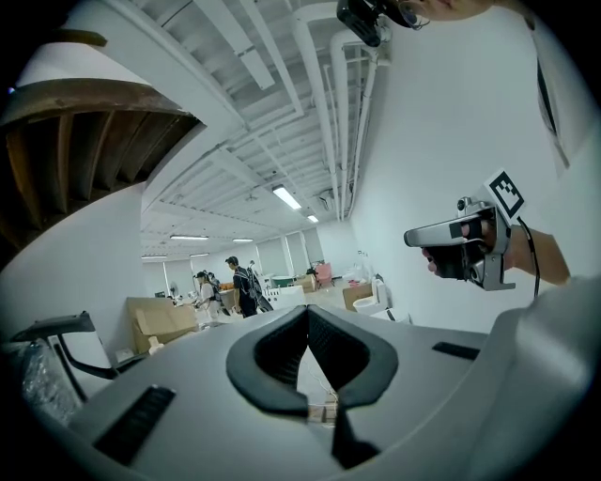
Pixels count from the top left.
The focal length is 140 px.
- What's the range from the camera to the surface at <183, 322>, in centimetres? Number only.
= 93.3
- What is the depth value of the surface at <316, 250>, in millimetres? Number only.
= 5406
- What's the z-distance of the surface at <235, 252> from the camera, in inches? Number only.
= 224.2
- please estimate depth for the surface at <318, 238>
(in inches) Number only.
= 211.2
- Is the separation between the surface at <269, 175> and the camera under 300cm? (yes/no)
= Yes
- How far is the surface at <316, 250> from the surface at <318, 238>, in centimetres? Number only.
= 47.8
